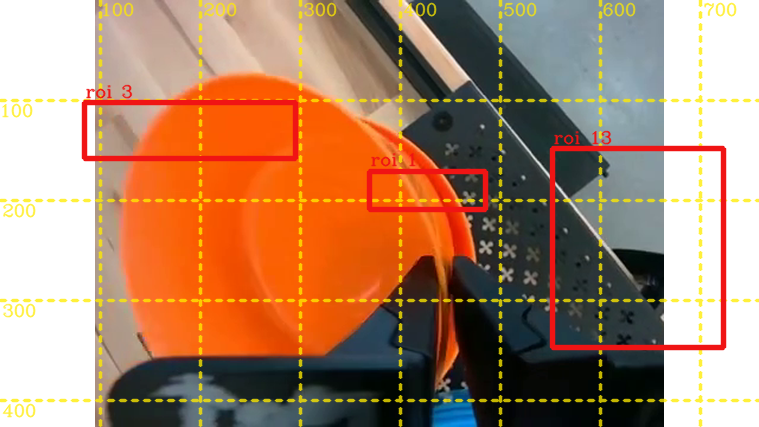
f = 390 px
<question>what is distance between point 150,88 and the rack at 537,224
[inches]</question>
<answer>Looks like 14.5 in.</answer>
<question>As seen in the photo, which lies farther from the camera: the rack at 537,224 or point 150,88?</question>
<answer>Point 150,88 is further away.</answer>
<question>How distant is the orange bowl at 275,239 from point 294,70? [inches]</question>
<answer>The distance is about 9.4 in.</answer>
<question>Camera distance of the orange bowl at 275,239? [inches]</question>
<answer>Roughly 6.3 in.</answer>
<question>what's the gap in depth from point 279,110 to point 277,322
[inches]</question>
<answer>Around 1.3 in, I think.</answer>
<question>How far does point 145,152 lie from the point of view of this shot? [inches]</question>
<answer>The depth is 5.3 in.</answer>
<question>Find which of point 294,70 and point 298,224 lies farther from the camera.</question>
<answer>Point 294,70 is farther.</answer>
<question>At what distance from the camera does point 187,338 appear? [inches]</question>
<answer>It's about 5.8 in away.</answer>
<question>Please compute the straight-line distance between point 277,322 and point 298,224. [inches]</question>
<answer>~1.7 in</answer>
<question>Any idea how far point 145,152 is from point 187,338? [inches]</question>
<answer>Looks like 2.7 in.</answer>
